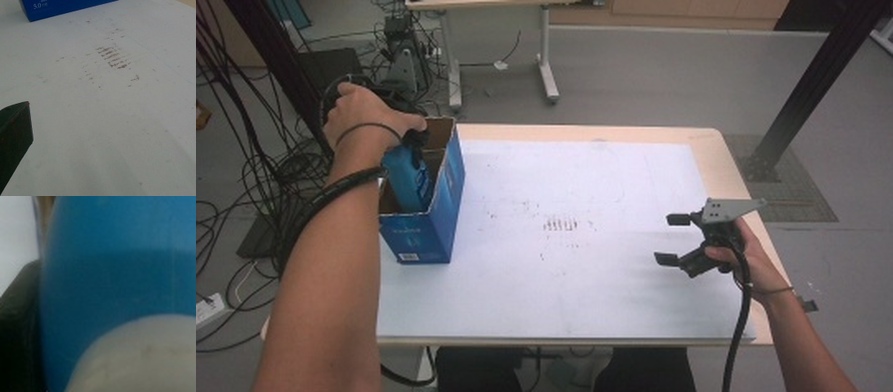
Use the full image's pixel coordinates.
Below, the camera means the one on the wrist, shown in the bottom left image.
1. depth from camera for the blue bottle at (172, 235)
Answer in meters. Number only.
0.067
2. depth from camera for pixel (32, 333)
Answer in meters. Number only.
0.080
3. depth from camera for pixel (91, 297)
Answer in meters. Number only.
0.072
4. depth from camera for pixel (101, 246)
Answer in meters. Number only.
0.071
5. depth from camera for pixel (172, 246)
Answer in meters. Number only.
0.067
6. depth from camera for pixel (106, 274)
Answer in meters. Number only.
0.070
